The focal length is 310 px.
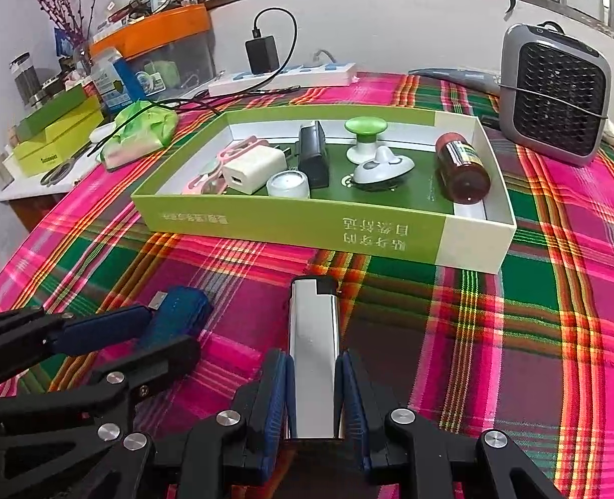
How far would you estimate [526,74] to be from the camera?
193 millimetres

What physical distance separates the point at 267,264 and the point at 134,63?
675mm

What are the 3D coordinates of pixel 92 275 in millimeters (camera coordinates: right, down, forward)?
(-166, 16, 197)

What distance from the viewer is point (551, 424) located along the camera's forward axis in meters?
0.085

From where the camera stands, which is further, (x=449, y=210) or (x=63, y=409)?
(x=449, y=210)

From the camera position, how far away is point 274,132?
28.7 cm

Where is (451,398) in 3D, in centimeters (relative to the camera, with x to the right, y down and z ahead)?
(6.0, 6.0, 10.6)

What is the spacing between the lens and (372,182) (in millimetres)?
192

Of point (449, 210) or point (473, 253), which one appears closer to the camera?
point (473, 253)

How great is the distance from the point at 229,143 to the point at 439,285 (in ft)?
0.822

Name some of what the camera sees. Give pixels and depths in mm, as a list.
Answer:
- blue stick [178, 313]: 142 mm
- tray [313, 235]: 169 mm
- silver lighter [316, 356]: 115 mm

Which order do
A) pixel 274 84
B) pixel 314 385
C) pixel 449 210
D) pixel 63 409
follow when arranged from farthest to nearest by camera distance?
pixel 274 84
pixel 449 210
pixel 314 385
pixel 63 409

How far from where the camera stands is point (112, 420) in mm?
72

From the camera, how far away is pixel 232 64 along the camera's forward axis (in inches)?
26.66

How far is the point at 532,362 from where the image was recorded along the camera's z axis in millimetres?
108

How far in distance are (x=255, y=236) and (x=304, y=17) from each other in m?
0.628

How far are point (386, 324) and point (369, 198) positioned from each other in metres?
0.096

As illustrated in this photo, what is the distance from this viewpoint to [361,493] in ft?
0.280
